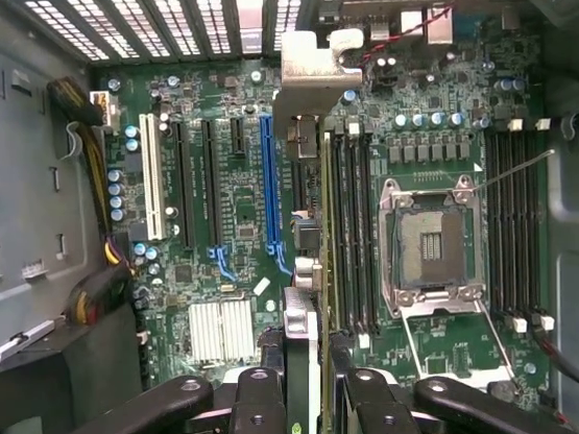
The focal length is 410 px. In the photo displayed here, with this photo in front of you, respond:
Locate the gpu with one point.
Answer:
[303, 278]

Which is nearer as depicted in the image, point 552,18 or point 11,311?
point 11,311

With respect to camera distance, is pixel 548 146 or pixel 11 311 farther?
pixel 548 146

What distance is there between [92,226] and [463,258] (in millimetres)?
265

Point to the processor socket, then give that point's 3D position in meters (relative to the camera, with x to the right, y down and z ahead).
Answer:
(433, 242), at (0.106, 0.019, 0.305)

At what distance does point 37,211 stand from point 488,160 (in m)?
0.294

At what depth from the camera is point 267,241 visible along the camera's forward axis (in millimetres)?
290

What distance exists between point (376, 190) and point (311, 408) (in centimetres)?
19.6

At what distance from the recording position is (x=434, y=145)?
296 mm

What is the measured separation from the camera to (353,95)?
290 millimetres

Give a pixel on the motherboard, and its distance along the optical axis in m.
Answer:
(228, 195), 0.293 m

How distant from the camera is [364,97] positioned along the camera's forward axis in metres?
0.297

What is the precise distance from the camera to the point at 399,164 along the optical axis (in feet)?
0.987

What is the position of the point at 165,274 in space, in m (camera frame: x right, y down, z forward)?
(-0.089, 0.042, 0.292)

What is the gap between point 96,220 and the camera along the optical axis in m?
0.282

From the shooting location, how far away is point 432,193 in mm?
300

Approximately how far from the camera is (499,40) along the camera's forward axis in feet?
0.988

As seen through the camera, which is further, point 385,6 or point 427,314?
point 427,314

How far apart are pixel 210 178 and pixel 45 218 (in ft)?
0.358

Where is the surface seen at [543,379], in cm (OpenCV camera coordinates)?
(19.5, 12.5, 31.6)
